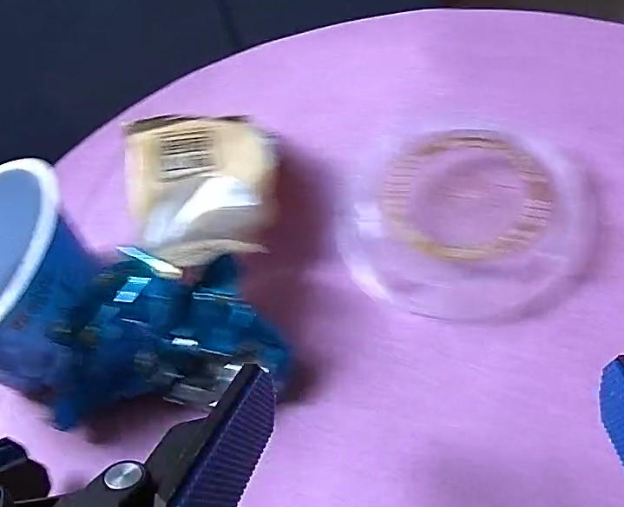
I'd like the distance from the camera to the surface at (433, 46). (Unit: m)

0.241 metres or so.

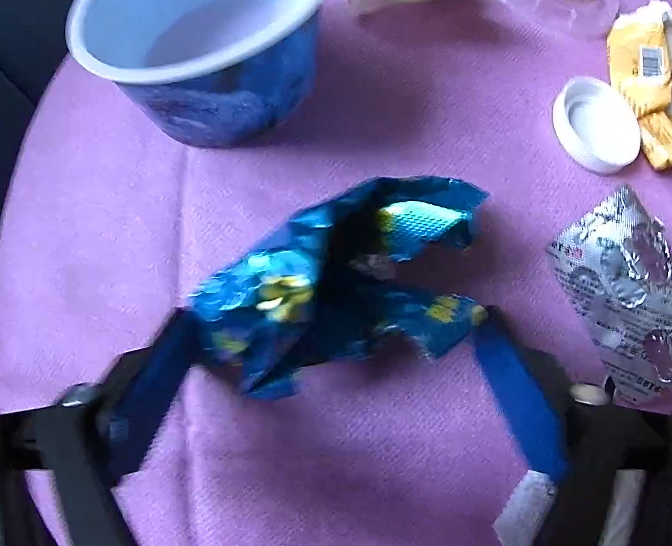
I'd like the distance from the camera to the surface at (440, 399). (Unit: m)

0.116 metres or so.

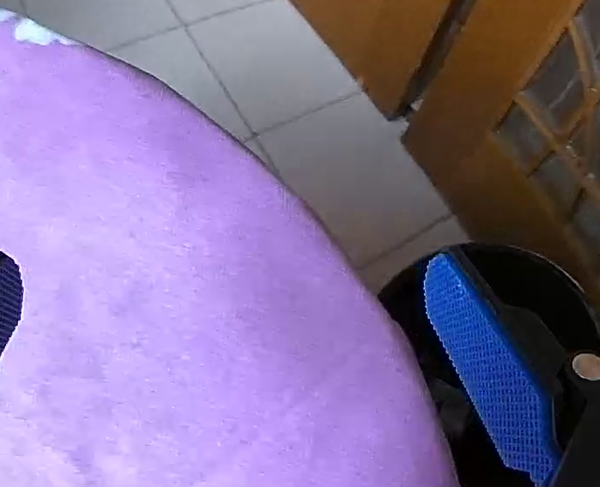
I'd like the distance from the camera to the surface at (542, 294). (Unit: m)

0.399 metres or so.

